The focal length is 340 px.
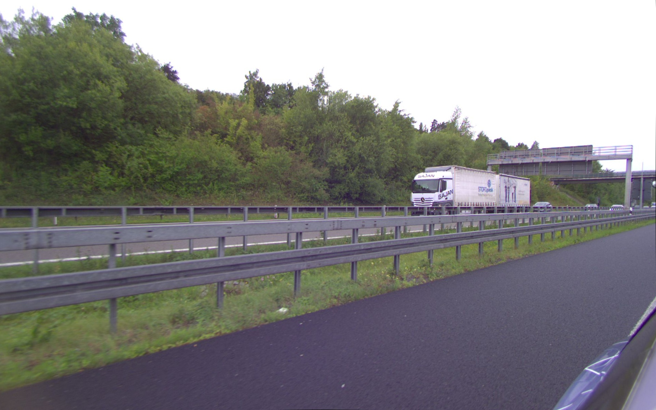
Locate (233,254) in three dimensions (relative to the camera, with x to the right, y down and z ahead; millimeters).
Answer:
(-2141, 1224, 8048)

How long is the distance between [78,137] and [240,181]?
12133mm

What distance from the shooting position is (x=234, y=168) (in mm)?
26689

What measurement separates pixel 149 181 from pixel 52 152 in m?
6.65

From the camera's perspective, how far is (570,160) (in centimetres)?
4395

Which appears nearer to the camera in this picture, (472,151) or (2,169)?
(2,169)

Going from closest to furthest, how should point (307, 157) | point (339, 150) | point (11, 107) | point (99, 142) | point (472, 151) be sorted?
point (11, 107) → point (99, 142) → point (339, 150) → point (307, 157) → point (472, 151)

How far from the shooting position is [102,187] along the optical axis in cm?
2193

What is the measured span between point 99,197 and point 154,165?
4.01 meters

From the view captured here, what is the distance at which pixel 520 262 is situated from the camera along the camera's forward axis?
8393mm

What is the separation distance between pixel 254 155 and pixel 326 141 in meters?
8.36

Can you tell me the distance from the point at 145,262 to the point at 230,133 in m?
27.2

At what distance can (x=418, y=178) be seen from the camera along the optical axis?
86.9 feet

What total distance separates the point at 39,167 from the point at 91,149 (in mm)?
3288

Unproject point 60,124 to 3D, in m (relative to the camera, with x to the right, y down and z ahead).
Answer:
(-16.80, -4.71, 21.69)

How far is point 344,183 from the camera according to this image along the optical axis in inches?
1349

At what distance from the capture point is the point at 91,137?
2476 centimetres

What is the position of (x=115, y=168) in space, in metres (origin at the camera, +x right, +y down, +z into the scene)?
(-14.47, -2.17, 23.64)

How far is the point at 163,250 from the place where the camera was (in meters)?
8.38

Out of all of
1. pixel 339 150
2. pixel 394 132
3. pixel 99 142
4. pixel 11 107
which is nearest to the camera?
pixel 11 107

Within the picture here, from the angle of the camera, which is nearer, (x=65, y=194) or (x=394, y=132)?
(x=65, y=194)

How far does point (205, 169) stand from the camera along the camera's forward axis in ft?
86.4
